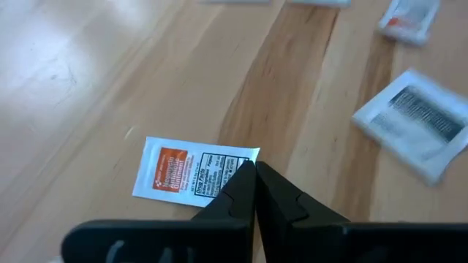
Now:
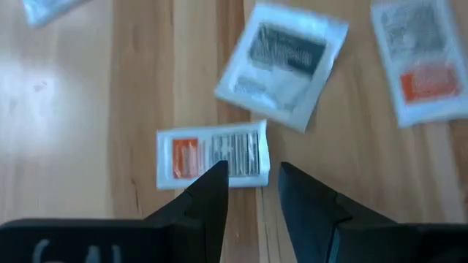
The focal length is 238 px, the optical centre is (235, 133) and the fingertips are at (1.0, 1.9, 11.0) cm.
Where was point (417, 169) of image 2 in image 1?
out of view
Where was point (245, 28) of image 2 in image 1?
[391, 83]
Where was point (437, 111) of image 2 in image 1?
out of view
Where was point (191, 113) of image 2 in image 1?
[322, 125]
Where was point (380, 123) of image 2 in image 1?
out of view
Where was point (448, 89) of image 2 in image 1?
out of view
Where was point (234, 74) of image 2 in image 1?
[374, 110]
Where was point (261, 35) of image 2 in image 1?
[405, 94]
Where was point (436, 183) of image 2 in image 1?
out of view
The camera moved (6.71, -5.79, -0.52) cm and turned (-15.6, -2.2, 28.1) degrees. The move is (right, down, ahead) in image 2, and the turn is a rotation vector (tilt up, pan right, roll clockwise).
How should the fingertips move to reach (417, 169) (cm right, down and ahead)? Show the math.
Match in image 1: out of view, so can't triangulate
Depth by eye: about 11.0 cm
Right of the camera = (x - centre x) * depth / focal length = (417 - 235) * 11.0 / 238 = 8.4 cm
Down from the camera = (y - centre y) * depth / focal length = (169 - 133) * 11.0 / 238 = 1.7 cm
From the fingertips = (right, down, depth) - fingertips = (8.4, 1.7, 11.0) - (1.0, 1.9, 11.0) = (7.4, -0.2, 0.0) cm
Would the fingertips close on that exact spot? no
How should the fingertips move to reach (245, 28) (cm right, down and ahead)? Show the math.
Match in image 1: (391, 83)
Lens distortion: small
Without the rotation = (391, 83) rotated by (15.6, 2.2, -28.1) degrees = (362, -77)
Shift in x = 362 - 245 = 117 px
Pixels from centre = 362 - 235 = 127 px
Depth = (focal length * move right - pixels from centre * move ahead) / shift = (238 * 6.71 - 127 * (-0.52)) / 117 = (1596.98 - (-66.04)) / 117 = 1663.02 / 117 = 14.2 cm
Right of the camera = (x - centre x) * depth / focal length = (245 - 235) * 14.2 / 238 = 0.6 cm
Down from the camera = (y - centre y) * depth / focal length = (28 - 133) * 14.2 / 238 = -6.3 cm
From the fingertips = (right, down, depth) - fingertips = (0.6, -6.3, 14.2) - (1.0, 1.9, 11.0) = (-0.4, -8.2, 3.2) cm
Would the fingertips close on that exact spot? no
